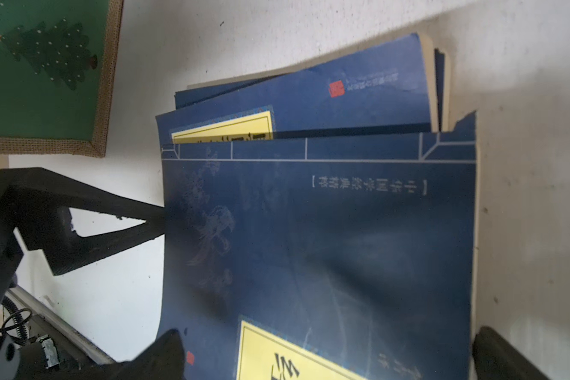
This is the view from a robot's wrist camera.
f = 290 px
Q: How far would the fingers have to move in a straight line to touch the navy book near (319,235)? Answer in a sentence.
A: The Euclidean distance from the gripper fingertips to the navy book near (319,235) is 39 mm.
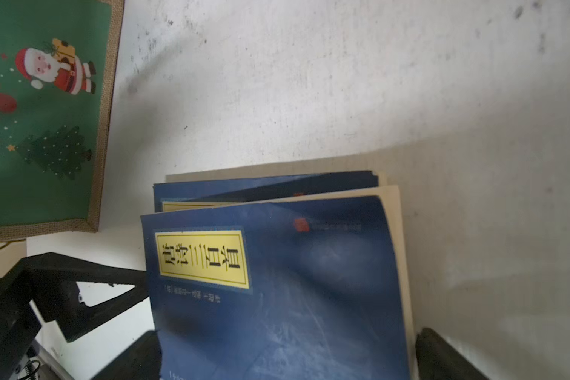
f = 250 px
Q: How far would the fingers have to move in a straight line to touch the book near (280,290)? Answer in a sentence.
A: The Euclidean distance from the gripper fingertips to the book near (280,290) is 31 mm.
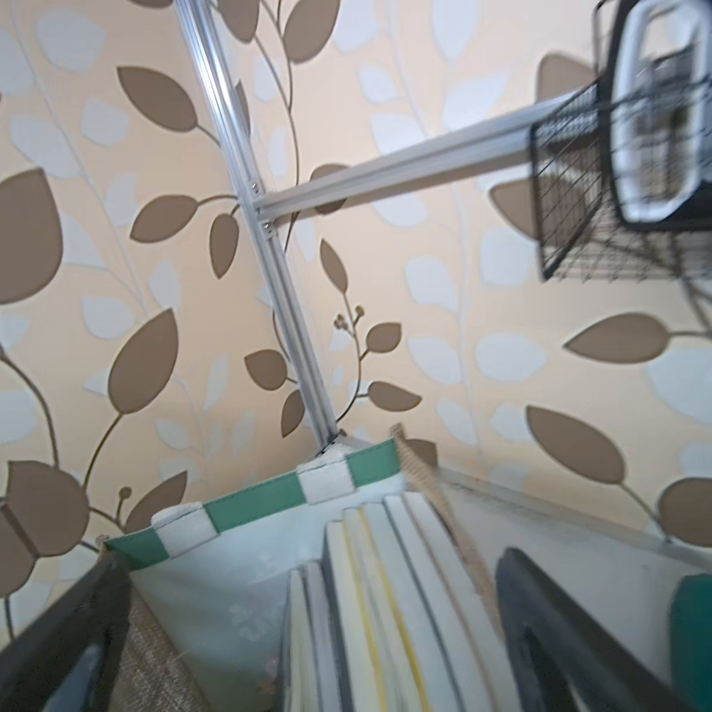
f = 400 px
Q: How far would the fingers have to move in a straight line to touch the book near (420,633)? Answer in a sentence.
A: The Euclidean distance from the gripper fingertips to the book near (420,633) is 173 mm.
